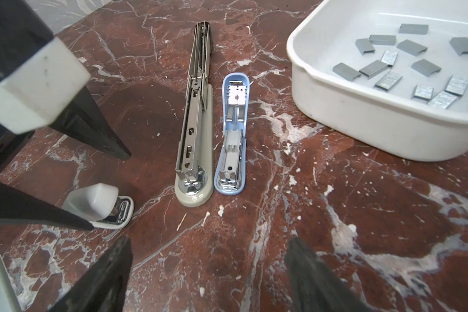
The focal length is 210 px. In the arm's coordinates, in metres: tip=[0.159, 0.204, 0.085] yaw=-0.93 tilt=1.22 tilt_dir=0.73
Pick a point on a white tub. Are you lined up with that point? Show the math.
White tub: at (369, 125)
Going straight down, the gripper lands at: (230, 279)
Gap right in the image ≈ 0.123 m
Gap up in the image ≈ 0.087 m
Image right, in the arm's axes = (cos(yaw), sin(yaw)) = (cos(-0.93), sin(-0.93)) = (0.598, -0.802)
Image up, in the arm's axes = (-sin(yaw), cos(yaw)) = (0.802, 0.598)
Move = gap right × image right + gap up × image up = 0.123 × (0.598, -0.802) + 0.087 × (0.802, 0.598) = (0.143, -0.047) m
New position = tip + move = (0.159, 0.204) + (0.143, -0.047) = (0.302, 0.157) m
Length of the move = √(0.143² + (-0.047)²) = 0.151 m
Lined up (within 0.02 m)? 0.151 ≥ 0.02, so no
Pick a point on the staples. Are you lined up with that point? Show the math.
Staples: at (411, 46)
Going straight down, the gripper lands at: (230, 279)
Gap right in the image ≈ 0.230 m
Gap up in the image ≈ 0.201 m
Image right, in the arm's axes = (cos(yaw), sin(yaw)) = (cos(-0.93), sin(-0.93)) = (0.598, -0.802)
Image up, in the arm's axes = (-sin(yaw), cos(yaw)) = (0.802, 0.598)
Move = gap right × image right + gap up × image up = 0.230 × (0.598, -0.802) + 0.201 × (0.802, 0.598) = (0.299, -0.064) m
New position = tip + move = (0.159, 0.204) + (0.299, -0.064) = (0.458, 0.140) m
Length of the move = √(0.299² + (-0.064)²) = 0.306 m
Lined up (within 0.02 m)? 0.306 ≥ 0.02, so no
